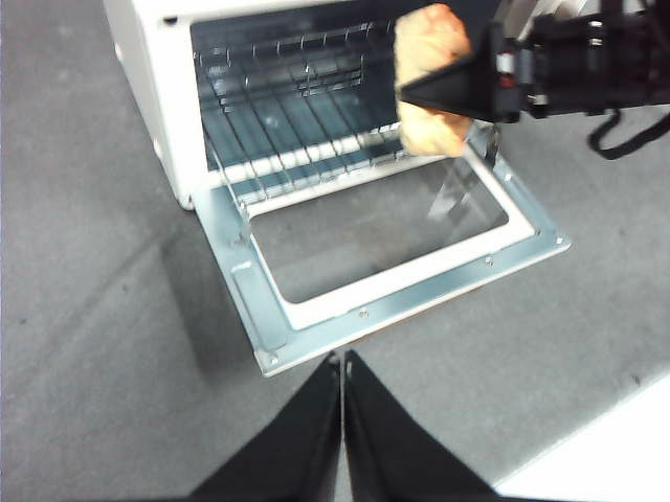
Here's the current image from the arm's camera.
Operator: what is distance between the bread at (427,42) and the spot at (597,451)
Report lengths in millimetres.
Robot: Somewhere around 334 millimeters.
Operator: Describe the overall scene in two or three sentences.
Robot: A small white toaster oven sits on a dark grey surface with its glass door folded down, showing a wire rack inside. At the upper right, a black robotic gripper holds a golden-brown, bread-like item in front of the opening. Part of another dark gripper shows at the bottom edge, and a bright white area fills the lower right corner.
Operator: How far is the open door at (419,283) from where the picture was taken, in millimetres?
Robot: I'd estimate 373 millimeters.
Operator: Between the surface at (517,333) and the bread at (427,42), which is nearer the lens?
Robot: Closer: the bread at (427,42)
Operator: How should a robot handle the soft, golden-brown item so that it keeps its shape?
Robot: Grip it gently, without squeezing.
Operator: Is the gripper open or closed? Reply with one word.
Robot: Closed
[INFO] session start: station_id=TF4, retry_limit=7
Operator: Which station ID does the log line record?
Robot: The log line records station ID TF4.
